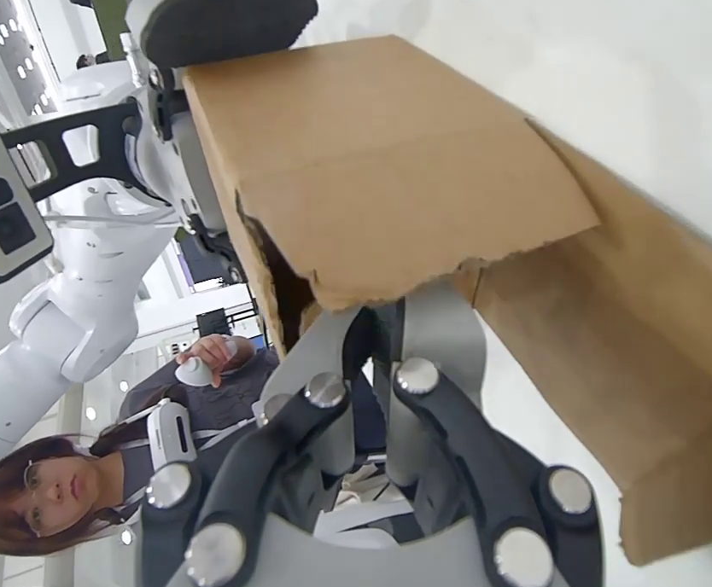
Does point column 298, row 503 or point column 229, row 95 sit farther from the camera? point column 229, row 95
How far is the carton at column 382, row 167 from me, looking through this camera (centimeters)? 9.4 cm
Could you figure out which of point column 432, row 567 and point column 22, row 45 is farther away? point column 22, row 45
What's the depth of point column 414, row 147 in this frame (centimeters)? 9.8 cm
In this picture, how far from the camera is point column 618, row 348 (centimeters)? 9.6 cm
camera to point column 2, row 549 distance pls
Give it in centimeters. 73.3 cm
